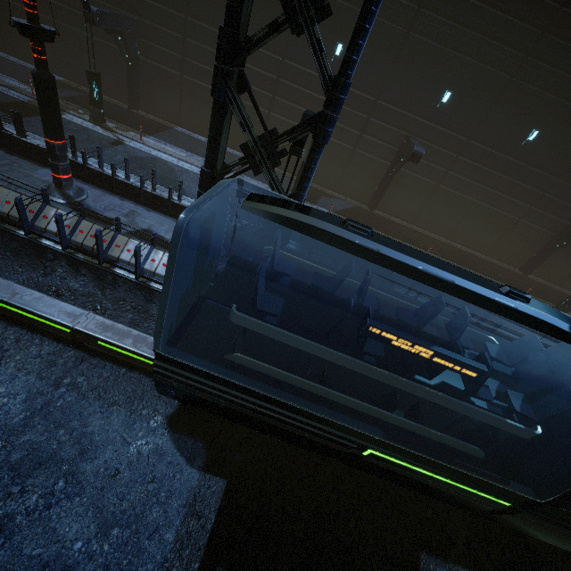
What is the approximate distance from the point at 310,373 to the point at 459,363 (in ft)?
11.4

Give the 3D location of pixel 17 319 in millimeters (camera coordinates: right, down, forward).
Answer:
(-7369, 944, 7848)

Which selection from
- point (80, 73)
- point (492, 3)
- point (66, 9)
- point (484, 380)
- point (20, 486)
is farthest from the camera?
point (80, 73)

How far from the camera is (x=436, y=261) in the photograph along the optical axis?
15.0ft

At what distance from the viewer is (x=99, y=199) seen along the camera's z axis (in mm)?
11320

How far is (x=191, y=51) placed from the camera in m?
17.2

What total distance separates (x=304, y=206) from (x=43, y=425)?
7.58 metres

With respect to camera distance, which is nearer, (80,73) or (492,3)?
(492,3)

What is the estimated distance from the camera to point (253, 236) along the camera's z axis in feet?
28.9

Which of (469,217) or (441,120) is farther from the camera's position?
(469,217)

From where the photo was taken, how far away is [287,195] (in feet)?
28.2

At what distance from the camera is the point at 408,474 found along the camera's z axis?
20.1 ft

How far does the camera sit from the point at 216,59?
6.20 m

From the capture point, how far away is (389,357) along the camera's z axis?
566 centimetres

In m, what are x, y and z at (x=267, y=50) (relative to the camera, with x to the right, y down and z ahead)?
(-1.08, -13.84, 16.81)

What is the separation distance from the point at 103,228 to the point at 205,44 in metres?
15.0

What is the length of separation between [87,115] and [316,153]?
1706cm

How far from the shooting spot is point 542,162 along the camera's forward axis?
1706 centimetres

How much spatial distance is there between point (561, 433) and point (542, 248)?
19502mm

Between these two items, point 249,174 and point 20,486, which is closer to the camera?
point 20,486

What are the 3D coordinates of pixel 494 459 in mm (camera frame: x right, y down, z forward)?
(4841, 4015, 6605)

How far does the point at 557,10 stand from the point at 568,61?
2.37 m

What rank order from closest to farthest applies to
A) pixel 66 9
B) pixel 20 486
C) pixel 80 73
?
1. pixel 20 486
2. pixel 66 9
3. pixel 80 73
